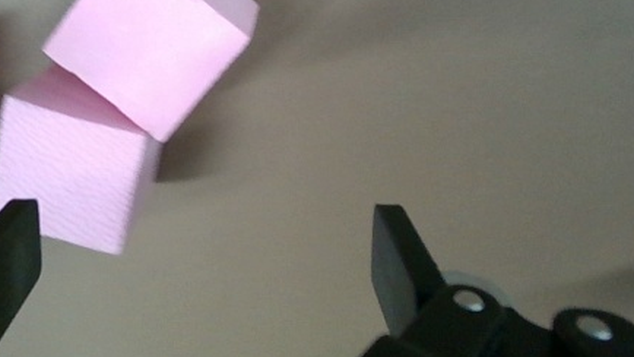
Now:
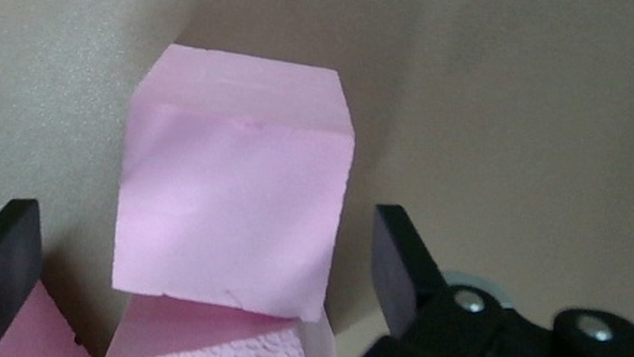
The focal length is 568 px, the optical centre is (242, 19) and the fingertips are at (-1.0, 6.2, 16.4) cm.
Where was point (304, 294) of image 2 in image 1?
[162, 120]
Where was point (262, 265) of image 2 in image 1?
[146, 88]
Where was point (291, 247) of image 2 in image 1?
[170, 87]
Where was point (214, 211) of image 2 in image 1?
[136, 36]
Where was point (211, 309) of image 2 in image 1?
[98, 98]
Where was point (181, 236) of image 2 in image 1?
[107, 41]
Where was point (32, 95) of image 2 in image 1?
out of view
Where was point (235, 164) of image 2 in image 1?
[166, 14]
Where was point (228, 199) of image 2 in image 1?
[149, 34]
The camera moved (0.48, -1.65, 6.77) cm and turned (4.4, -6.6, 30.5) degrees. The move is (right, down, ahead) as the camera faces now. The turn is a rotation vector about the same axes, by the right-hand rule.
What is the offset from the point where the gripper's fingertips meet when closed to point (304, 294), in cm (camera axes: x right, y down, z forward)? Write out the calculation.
Same point in image 1: (162, 120)
Lens distortion: small
Corrected for the turn = (162, 120) rotated by (-4.4, 6.6, -30.5) degrees = (299, 173)
Disparity in y = 173 - 294 = -121 px
Pixels from centre = 173 - 19 = 154 px
Depth = (focal length · move down - pixels from centre · move ahead) / disparity = (568 · (-1.65) - 154 · 6.77) / (-121) = (-937.2 - 1042.58) / (-121) = -1979.78 / (-121) = 16.4 cm
Right of the camera = (x - centre x) · depth / focal length = (304 - 242) · 16.4 / 568 = 1.8 cm
Down from the camera = (y - centre y) · depth / focal length = (294 - 19) · 16.4 / 568 = 7.9 cm
Offset = (right, down, depth) - fingertips = (1.8, 7.9, 16.4) - (-1.0, 6.2, 16.4) = (2.8, 1.7, 0.0) cm
Between the fingers? no
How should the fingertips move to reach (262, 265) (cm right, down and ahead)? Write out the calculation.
Same point in image 1: (146, 88)
Lens distortion: small
Corrected for the turn = (146, 88) rotated by (-4.4, 6.6, -30.5) degrees = (268, 153)
Disparity in y = 153 - 265 = -112 px
Pixels from centre = 153 - 19 = 134 px
Depth = (focal length · move down - pixels from centre · move ahead) / disparity = (568 · (-1.65) - 134 · 6.77) / (-112) = (-937.2 - 907.18) / (-112) = -1844.38 / (-112) = 16.5 cm
Right of the camera = (x - centre x) · depth / focal length = (262 - 242) · 16.5 / 568 = 0.6 cm
Down from the camera = (y - centre y) · depth / focal length = (265 - 19) · 16.5 / 568 = 7.1 cm
Offset = (right, down, depth) - fingertips = (0.6, 7.1, 16.5) - (-1.0, 6.2, 16.4) = (1.6, 0.9, 0.1) cm
Between the fingers? yes
